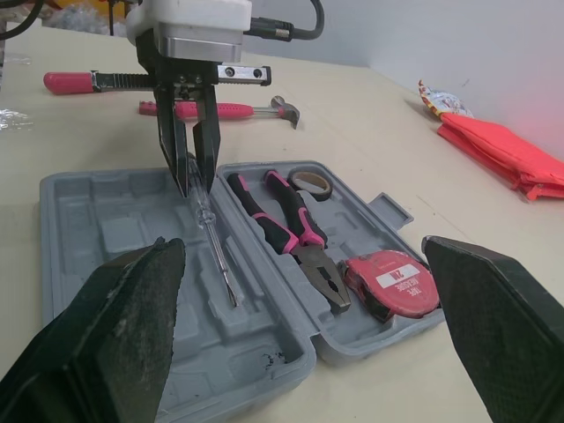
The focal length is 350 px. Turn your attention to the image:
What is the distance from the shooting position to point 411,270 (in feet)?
0.811

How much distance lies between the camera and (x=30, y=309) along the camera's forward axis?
18.4 cm

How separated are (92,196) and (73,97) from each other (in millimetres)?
210

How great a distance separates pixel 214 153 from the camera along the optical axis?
243mm

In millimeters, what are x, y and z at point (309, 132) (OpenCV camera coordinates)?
(40, -106, 480)

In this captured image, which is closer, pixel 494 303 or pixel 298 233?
pixel 494 303

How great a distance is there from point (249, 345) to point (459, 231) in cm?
27.4

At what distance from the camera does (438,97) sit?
0.692 metres

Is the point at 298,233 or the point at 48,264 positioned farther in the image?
the point at 298,233

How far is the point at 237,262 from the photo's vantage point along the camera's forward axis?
0.746 ft

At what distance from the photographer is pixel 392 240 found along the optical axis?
28.8 centimetres

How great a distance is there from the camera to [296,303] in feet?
0.690

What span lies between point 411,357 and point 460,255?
16.7 centimetres

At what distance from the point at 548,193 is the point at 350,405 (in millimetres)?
460

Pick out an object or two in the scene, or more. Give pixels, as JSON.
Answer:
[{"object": "hammer", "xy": [220, 108]}]

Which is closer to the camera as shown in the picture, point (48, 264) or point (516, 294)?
point (516, 294)

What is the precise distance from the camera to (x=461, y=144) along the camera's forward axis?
0.579m

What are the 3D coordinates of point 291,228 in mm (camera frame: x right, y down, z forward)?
(8, 15, 275)
